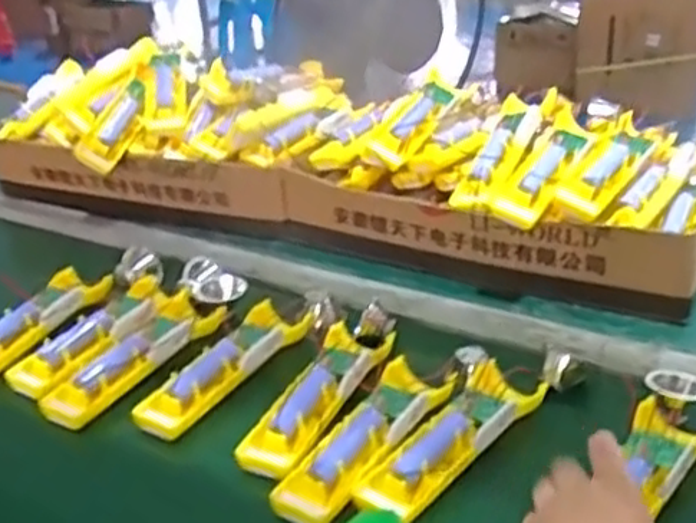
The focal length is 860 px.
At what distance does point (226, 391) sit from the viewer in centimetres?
65.6

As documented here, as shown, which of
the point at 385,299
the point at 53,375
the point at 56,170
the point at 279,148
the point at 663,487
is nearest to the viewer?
the point at 663,487

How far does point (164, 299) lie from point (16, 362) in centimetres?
12.8

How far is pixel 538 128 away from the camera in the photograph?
2.617 feet

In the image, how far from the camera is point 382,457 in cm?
56.4

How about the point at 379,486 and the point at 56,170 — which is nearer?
the point at 379,486

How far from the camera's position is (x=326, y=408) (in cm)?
61.4

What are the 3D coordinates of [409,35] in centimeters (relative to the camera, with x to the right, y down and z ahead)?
(9.0, -33.0, 124.8)

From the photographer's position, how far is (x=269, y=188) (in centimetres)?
87.0

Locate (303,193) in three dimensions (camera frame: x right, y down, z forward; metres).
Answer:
(-0.044, -0.068, 0.857)

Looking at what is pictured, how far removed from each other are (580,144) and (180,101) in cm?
43.1

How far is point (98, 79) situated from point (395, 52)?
0.446 metres

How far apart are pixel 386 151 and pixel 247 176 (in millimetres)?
156

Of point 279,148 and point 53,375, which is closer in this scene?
point 53,375

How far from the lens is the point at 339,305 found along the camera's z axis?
2.537ft

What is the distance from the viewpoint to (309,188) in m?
0.853

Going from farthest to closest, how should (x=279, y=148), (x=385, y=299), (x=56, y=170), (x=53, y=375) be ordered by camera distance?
1. (x=56, y=170)
2. (x=279, y=148)
3. (x=385, y=299)
4. (x=53, y=375)

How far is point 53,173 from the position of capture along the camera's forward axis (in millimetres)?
1005

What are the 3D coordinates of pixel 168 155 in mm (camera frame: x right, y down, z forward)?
(-187, -110, 906)

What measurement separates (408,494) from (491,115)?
427 mm

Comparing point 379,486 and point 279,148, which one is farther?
point 279,148

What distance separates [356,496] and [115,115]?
0.558 m

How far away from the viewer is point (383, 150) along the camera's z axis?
80.7 cm
